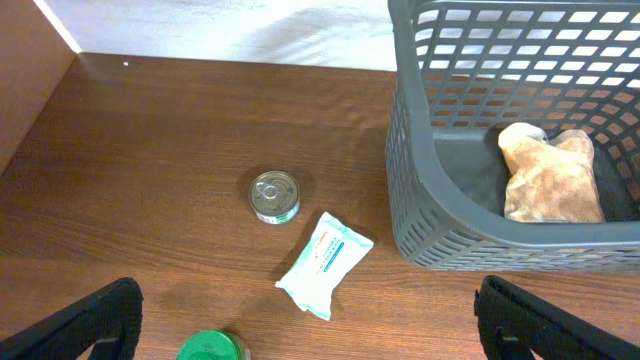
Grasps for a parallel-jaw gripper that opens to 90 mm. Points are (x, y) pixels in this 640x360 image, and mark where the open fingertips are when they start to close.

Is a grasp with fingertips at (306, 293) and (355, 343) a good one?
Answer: No

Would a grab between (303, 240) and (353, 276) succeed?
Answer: Yes

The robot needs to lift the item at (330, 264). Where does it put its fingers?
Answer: [[298, 247], [351, 282]]

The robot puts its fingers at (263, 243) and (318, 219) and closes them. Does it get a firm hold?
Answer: No

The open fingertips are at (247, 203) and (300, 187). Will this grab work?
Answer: Yes

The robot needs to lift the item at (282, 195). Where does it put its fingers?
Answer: [[247, 208], [304, 193]]

